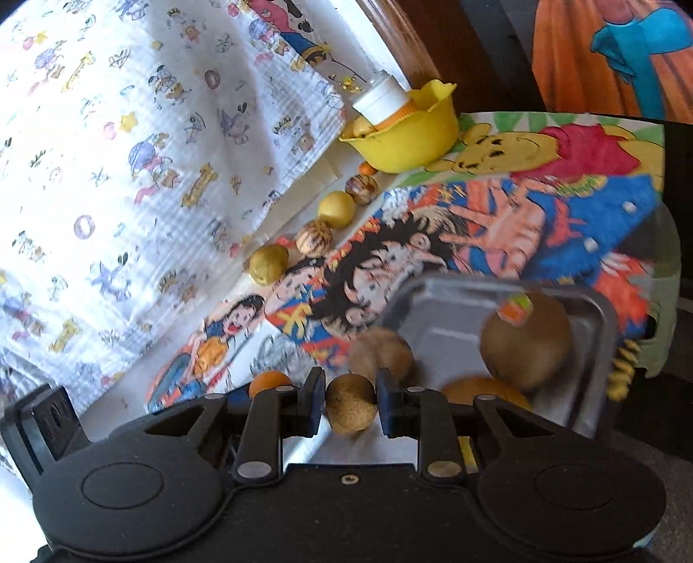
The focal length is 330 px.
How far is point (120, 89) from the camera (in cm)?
28.8
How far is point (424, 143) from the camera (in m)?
0.435
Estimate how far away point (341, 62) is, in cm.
50.0
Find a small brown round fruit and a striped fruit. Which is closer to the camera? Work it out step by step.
Small brown round fruit: pixel (350, 396), depth: about 12.2 cm
Striped fruit: pixel (314, 239), depth: about 43.5 cm
Depths: 12.2 < 43.5
Answer: small brown round fruit
